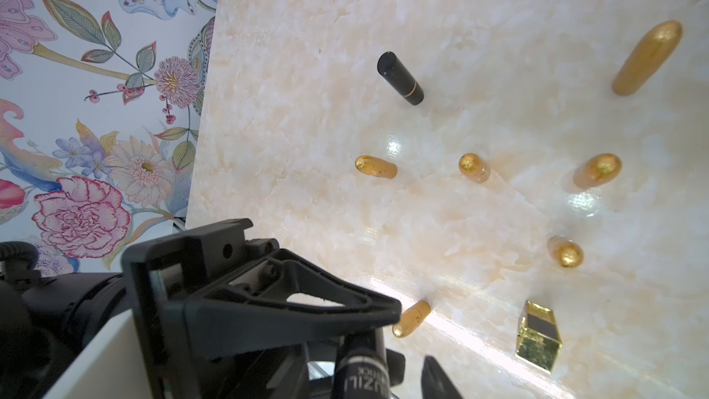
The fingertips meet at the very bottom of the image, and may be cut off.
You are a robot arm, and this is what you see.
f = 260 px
The off-center distance of the black tube at pixel <392, 69> from the gripper centerline is 2 cm right.
Seen from the wrist camera, the black tube at pixel <392, 69> sits off the gripper axis vertically, at 10 cm up.
From where the picture was taken, the black tube at pixel <392, 69> is about 23 cm away.
